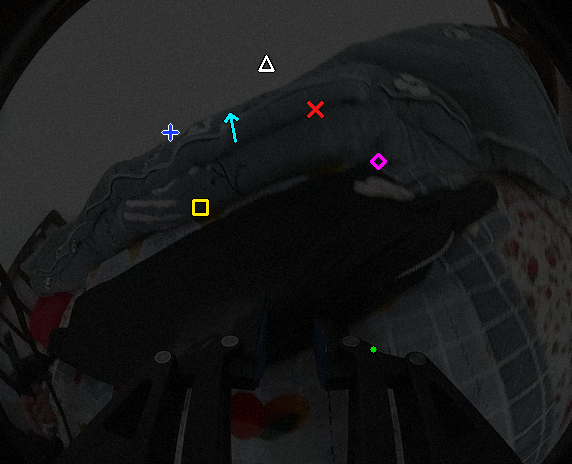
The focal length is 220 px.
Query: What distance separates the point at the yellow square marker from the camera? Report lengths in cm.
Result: around 40 centimetres
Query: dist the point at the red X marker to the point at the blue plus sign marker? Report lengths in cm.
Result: around 53 centimetres
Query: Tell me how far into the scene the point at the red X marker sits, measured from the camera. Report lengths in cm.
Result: around 29 centimetres
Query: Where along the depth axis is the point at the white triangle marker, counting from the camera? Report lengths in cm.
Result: around 46 centimetres
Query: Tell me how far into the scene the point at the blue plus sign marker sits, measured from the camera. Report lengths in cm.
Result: around 57 centimetres
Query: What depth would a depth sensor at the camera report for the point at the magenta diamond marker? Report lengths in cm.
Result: around 34 centimetres
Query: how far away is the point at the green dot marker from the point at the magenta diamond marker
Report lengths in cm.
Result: around 34 centimetres
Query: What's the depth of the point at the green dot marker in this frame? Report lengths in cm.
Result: around 7 centimetres
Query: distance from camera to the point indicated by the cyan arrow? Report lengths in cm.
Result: around 36 centimetres
